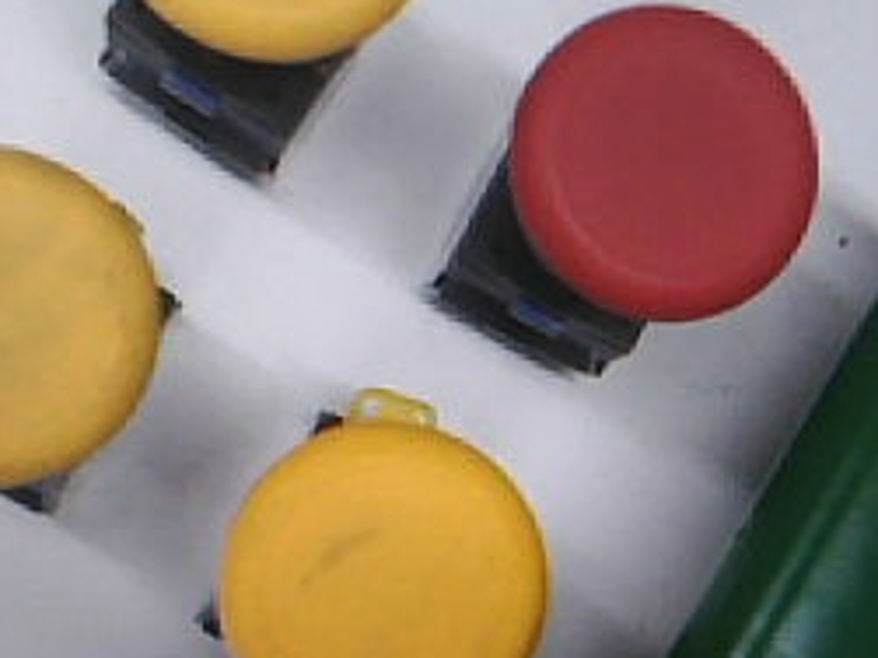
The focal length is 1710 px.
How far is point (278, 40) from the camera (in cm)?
19.8
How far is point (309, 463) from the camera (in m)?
0.20
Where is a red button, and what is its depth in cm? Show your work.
Location: (662, 134)
Opposite edges: (664, 8), (664, 320)
Apparent size = 320 - 8 = 312 px
Physical size ~ 3.7 cm
Distance = focal length * physical size / apparent size = 1710 * 3.7 / 312 = 20.3 cm
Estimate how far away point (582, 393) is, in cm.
28.0
